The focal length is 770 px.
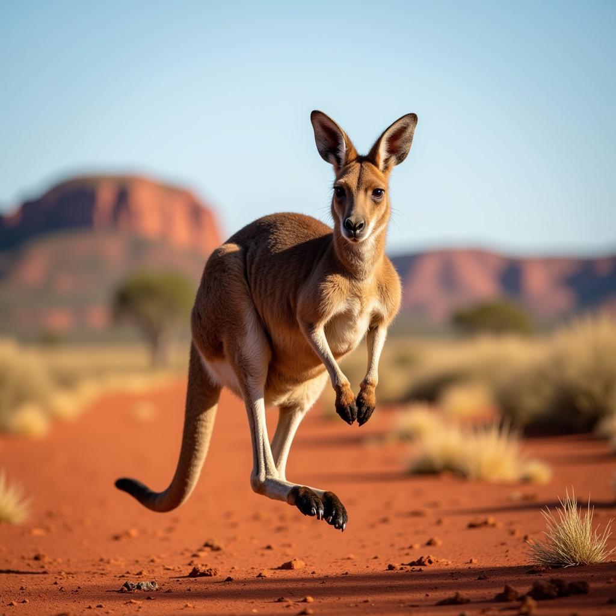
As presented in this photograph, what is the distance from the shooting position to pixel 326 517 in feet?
15.4

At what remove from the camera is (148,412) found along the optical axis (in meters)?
24.7

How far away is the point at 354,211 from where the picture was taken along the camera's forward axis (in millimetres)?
4906

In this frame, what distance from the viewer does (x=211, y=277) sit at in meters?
5.71

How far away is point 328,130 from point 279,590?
3.09 metres

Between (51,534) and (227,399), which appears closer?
(51,534)

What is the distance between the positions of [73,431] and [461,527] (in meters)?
15.1

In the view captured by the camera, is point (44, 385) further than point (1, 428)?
Yes

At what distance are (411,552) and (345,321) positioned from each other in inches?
96.0

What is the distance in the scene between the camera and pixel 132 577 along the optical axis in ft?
18.6

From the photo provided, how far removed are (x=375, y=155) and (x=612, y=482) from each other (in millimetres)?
5089

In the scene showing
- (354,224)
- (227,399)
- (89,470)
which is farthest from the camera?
(227,399)

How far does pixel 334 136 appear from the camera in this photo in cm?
536

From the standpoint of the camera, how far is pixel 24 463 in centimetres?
1481

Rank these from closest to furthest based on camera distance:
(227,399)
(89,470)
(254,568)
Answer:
(254,568), (89,470), (227,399)

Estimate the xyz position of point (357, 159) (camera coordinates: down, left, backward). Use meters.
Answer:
(-1.04, -0.34, -5.38)

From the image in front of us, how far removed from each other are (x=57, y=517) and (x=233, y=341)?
570 centimetres

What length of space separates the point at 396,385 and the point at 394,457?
12288 mm

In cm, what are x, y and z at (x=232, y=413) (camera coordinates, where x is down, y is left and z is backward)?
(374, 267, -2708)

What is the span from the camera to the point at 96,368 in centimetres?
4856

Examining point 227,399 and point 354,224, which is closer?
point 354,224

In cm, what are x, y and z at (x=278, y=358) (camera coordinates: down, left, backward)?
(36, 22, -555)

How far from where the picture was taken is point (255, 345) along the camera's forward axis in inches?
212
